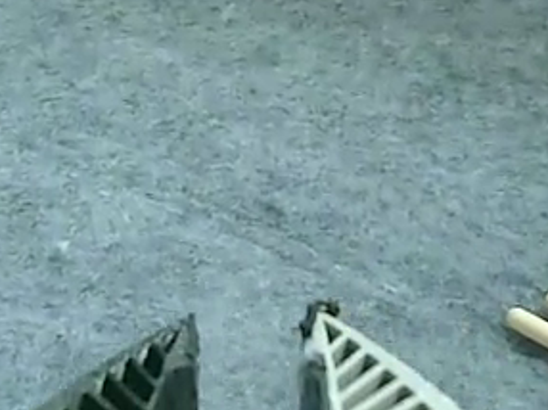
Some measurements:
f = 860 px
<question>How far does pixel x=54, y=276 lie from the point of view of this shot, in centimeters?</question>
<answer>23.4</answer>
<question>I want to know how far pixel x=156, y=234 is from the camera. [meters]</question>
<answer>0.242</answer>
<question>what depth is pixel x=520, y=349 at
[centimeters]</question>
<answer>21.6</answer>
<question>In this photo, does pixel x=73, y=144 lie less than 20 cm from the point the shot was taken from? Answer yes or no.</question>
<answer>no</answer>
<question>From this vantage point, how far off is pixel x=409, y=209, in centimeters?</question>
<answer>24.5</answer>
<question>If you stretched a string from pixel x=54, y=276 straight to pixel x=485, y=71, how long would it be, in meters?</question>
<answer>0.149</answer>
